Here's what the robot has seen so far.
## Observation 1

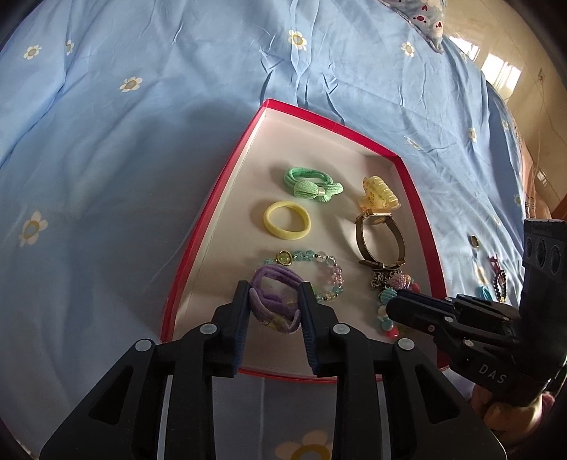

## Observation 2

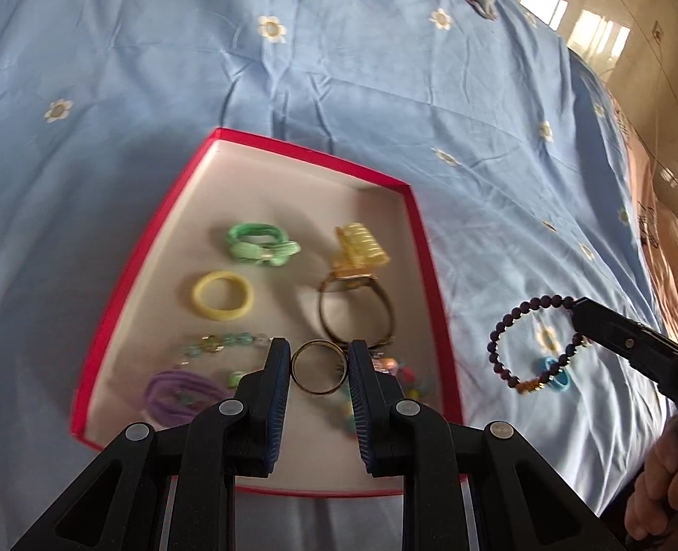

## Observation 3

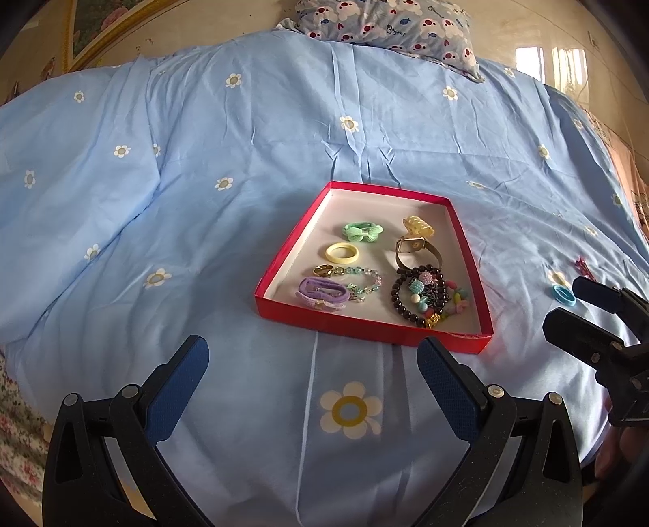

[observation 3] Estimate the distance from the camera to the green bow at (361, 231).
roughly 0.302 m
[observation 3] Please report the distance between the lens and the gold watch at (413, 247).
roughly 0.292 m
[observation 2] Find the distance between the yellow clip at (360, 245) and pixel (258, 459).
roughly 0.185 m
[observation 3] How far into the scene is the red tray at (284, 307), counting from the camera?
roughly 0.206 m
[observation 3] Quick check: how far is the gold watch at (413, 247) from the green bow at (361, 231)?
roughly 0.068 m
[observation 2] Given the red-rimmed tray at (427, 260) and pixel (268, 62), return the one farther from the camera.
pixel (268, 62)
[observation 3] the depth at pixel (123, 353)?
roughly 0.215 m
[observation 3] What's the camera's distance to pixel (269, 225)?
roughly 0.386 m
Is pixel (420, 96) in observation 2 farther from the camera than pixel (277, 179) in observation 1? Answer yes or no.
yes
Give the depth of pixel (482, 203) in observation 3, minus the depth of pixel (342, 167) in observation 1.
0.116 m
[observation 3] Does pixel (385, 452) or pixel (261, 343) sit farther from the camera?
pixel (261, 343)
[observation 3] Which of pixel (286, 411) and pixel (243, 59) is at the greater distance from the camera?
pixel (243, 59)
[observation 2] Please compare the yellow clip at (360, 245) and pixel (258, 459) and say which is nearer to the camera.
pixel (258, 459)
